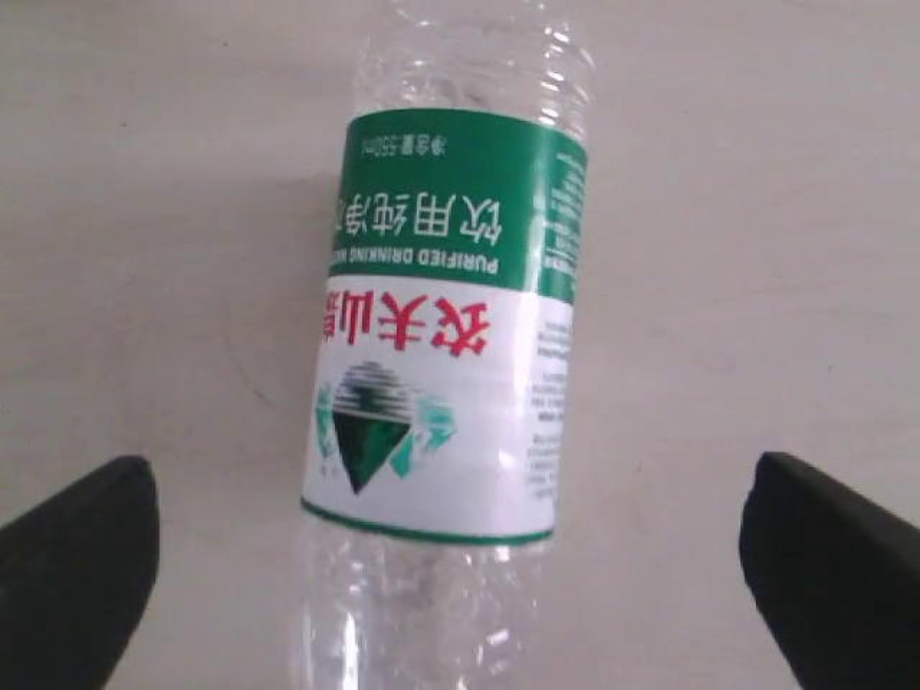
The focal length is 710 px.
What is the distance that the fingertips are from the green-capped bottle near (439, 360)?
1.4 in.
